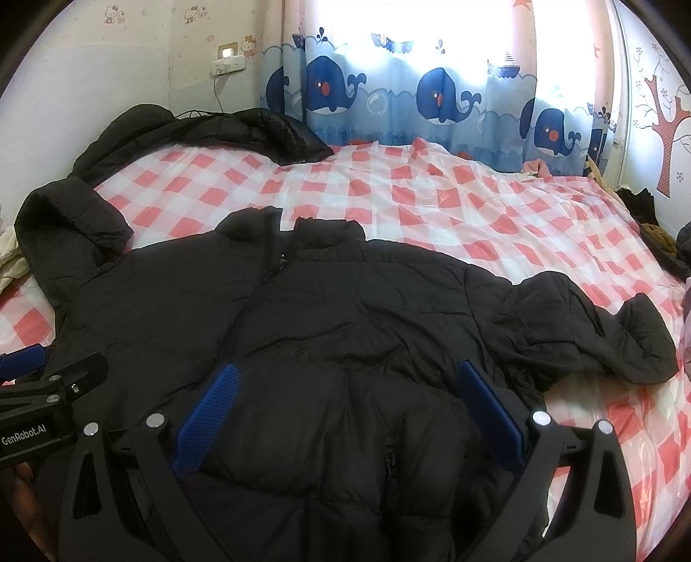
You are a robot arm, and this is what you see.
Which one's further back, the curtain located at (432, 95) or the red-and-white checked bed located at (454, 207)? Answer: The curtain is further.
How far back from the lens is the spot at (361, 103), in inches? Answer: Depth: 28.5 in.
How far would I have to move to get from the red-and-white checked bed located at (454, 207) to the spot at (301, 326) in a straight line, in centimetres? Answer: It's about 45.7 cm.
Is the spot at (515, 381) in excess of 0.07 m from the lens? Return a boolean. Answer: true
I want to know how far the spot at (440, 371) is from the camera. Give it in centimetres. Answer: The spot at (440, 371) sits about 19.1 cm away.
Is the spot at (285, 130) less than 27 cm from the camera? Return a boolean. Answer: false
